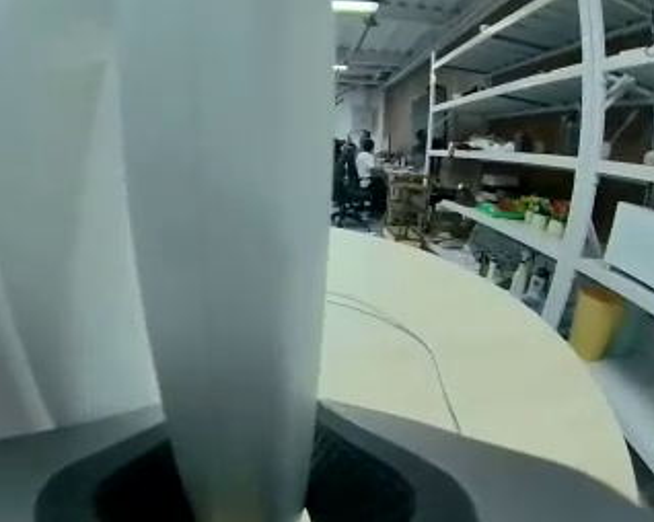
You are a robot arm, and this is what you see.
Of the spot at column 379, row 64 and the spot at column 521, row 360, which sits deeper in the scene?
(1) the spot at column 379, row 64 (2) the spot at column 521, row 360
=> 1
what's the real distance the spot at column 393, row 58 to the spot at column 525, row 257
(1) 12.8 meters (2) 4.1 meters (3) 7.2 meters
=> 2
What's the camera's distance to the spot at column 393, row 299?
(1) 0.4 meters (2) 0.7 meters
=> 1
